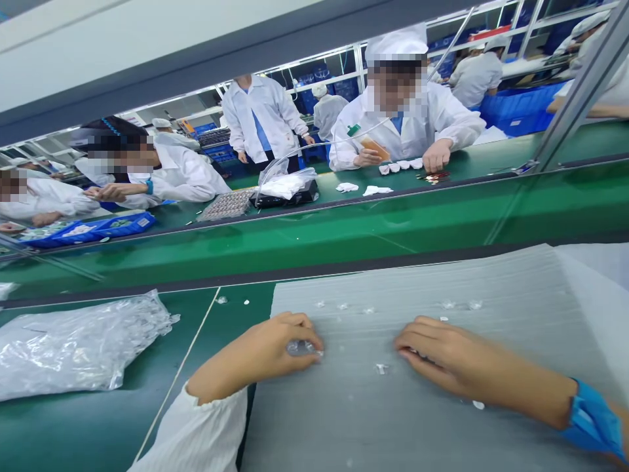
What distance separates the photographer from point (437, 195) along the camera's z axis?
0.819 m

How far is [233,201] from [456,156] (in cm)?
98.1

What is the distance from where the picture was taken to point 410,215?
1.105 metres

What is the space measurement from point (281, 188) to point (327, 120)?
2433 mm

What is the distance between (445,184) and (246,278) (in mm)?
700

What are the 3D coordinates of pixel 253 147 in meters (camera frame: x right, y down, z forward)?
(-0.473, -0.919, 1.623)

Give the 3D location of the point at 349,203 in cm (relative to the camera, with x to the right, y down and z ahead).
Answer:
(11.6, -14.3, 67.4)

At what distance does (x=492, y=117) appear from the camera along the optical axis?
2.122 metres

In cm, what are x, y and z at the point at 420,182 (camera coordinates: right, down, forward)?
(36.4, -24.4, 68.9)

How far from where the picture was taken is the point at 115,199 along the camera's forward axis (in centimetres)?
86.5

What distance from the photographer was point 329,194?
0.790 meters

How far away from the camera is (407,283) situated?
368 mm

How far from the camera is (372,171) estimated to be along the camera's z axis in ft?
2.829

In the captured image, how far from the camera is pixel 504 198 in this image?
68.6cm

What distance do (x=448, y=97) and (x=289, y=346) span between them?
115.6cm

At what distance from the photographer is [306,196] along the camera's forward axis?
745 millimetres

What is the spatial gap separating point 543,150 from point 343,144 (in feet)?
2.245

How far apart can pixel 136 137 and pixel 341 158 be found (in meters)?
0.895

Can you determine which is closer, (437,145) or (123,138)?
(437,145)
